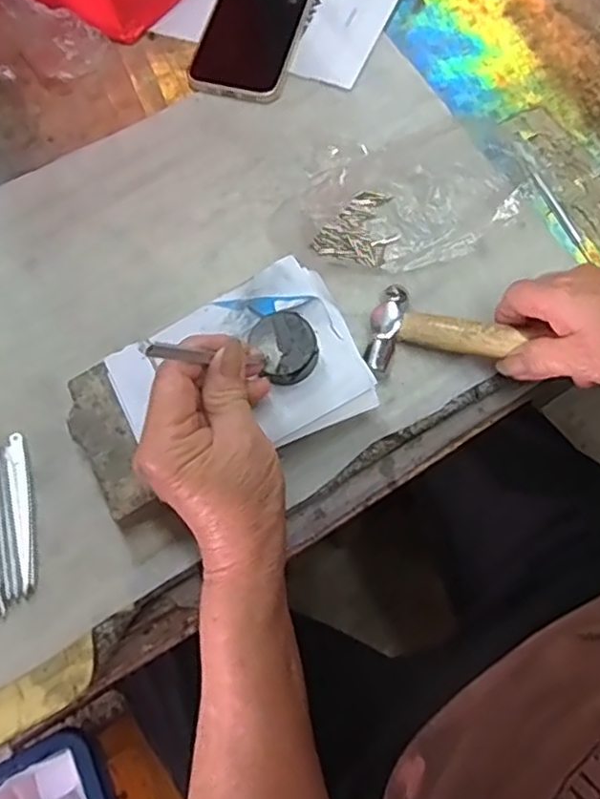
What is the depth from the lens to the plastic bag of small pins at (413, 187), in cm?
48.1
